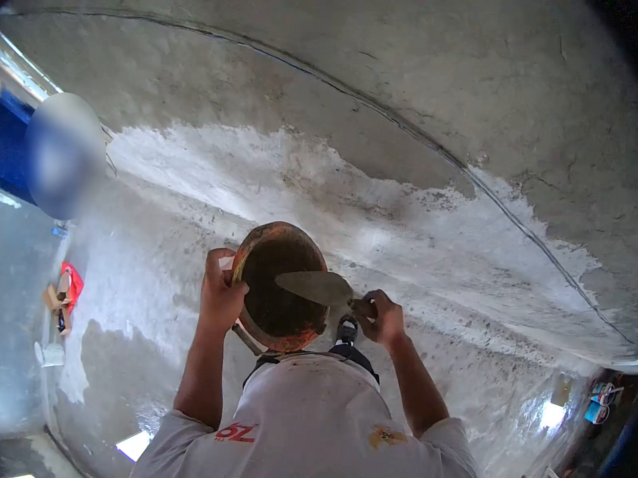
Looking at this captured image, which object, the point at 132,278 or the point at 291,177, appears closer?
the point at 291,177

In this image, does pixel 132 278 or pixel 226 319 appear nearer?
pixel 226 319

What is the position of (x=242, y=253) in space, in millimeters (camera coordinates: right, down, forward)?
(-141, 26, 437)

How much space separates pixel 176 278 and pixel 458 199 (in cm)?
164.7

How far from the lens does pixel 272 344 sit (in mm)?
453

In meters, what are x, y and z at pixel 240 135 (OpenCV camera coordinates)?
(-0.183, -0.251, 0.531)

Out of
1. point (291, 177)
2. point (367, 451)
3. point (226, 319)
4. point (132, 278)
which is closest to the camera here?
point (367, 451)

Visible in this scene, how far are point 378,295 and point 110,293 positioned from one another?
191.8 cm

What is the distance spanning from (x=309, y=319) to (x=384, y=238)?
37.5cm

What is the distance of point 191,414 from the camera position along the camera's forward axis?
31.4 centimetres

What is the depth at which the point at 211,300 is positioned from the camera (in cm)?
36.1

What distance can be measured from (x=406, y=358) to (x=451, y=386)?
1252 mm

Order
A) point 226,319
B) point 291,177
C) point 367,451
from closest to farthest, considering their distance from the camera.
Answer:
1. point 367,451
2. point 226,319
3. point 291,177

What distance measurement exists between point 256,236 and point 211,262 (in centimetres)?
11.7

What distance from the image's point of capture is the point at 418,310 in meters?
1.354

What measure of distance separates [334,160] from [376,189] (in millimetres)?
115

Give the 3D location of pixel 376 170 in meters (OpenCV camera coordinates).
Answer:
(0.115, -0.134, 0.463)

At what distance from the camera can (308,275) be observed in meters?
0.505

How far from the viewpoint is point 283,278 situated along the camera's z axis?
1.609 ft

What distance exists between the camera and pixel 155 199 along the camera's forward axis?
5.129 ft

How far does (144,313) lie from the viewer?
1.354 m

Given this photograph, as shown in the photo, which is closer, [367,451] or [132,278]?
[367,451]

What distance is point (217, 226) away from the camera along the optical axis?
153.8 cm
